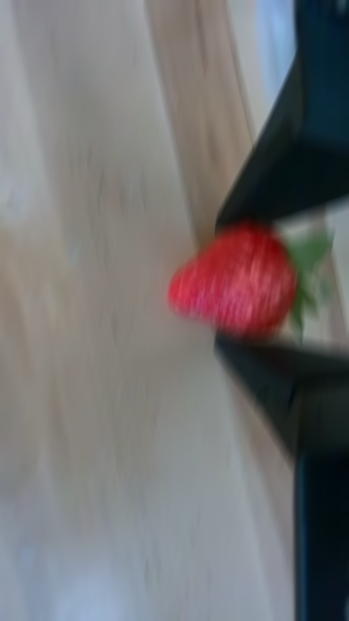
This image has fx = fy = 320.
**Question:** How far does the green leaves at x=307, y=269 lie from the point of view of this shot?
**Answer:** 3.4 in

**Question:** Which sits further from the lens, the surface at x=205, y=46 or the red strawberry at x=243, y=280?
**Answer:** the surface at x=205, y=46

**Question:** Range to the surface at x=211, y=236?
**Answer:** 4.2 in

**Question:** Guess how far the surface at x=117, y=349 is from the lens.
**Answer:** 3.2 in

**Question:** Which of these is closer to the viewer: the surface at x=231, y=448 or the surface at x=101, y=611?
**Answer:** the surface at x=101, y=611

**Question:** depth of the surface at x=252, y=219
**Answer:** 3.7 in

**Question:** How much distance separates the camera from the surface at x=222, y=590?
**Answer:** 3.7 in

